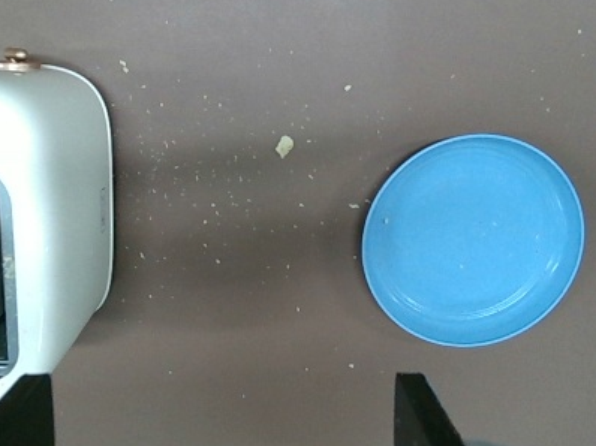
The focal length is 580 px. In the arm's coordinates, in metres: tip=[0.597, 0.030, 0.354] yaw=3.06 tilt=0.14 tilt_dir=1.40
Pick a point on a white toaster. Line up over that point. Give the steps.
White toaster: pixel (56, 190)
Where the gripper would land: (255, 145)
Error right in the picture: about -0.128 m
Error up in the picture: about -0.001 m
Picture right, in the arm's axes = (cos(yaw), sin(yaw)) = (cos(3.06), sin(3.06)) = (-0.997, 0.082)
Picture up, in the arm's axes = (-sin(yaw), cos(yaw)) = (-0.082, -0.997)
Move = error right * picture right + error up * picture up = -0.128 * (-0.997, 0.082) + (-0.001) * (-0.082, -0.997) = (0.128, -0.009) m
Goal = tip + move = (0.597, 0.030) + (0.128, -0.009) = (0.725, 0.021) m
Length of the move = sqrt(0.128^2 + (-0.009)^2) = 0.128 m
Lined up before moving (within 0.02 m)? 0.128 >= 0.02, so no
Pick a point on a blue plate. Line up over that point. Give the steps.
Blue plate: pixel (472, 240)
Where the gripper would land: (255, 145)
Error right in the picture: about 0.198 m
Error up in the picture: about -0.091 m
Picture right, in the arm's axes = (cos(yaw), sin(yaw)) = (cos(3.06), sin(3.06)) = (-0.997, 0.082)
Picture up, in the arm's axes = (-sin(yaw), cos(yaw)) = (-0.082, -0.997)
Move = error right * picture right + error up * picture up = 0.198 * (-0.997, 0.082) + (-0.091) * (-0.082, -0.997) = (-0.190, 0.107) m
Goal = tip + move = (0.597, 0.030) + (-0.190, 0.107) = (0.407, 0.137) m
Length of the move = sqrt((-0.190)^2 + 0.107^2) = 0.218 m
Lined up before moving (within 0.02 m)? 0.218 >= 0.02, so no
